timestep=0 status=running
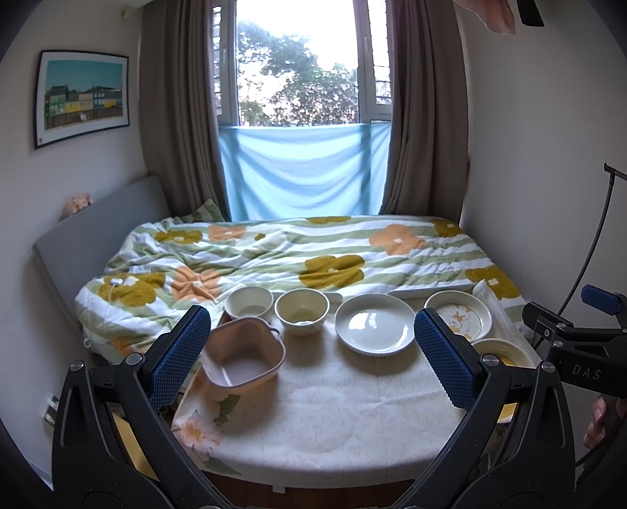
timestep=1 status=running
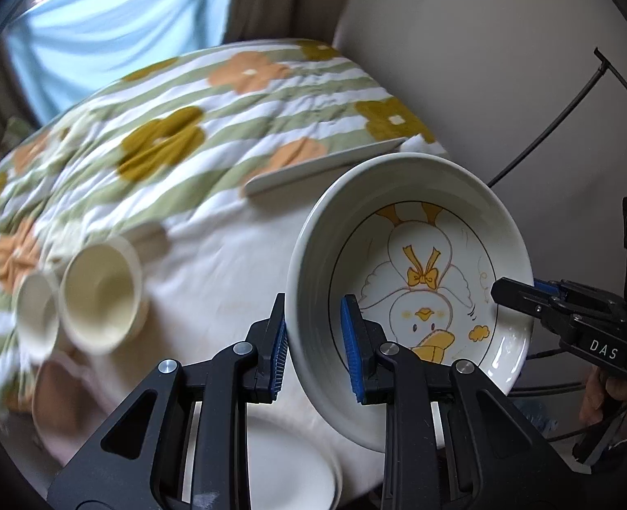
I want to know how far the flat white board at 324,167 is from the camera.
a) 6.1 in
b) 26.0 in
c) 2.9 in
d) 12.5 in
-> d
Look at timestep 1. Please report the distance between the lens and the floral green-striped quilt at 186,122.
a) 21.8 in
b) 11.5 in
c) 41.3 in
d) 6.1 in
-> a
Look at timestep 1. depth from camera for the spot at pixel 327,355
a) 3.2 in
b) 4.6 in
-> b
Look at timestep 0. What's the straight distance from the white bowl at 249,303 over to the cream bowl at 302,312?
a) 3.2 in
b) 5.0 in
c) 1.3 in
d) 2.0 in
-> b
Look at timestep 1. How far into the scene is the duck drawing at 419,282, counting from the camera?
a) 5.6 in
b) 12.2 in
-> a
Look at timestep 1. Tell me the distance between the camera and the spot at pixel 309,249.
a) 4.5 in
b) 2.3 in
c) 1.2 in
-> a
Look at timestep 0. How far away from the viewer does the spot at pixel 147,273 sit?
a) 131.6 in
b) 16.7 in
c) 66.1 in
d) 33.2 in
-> d
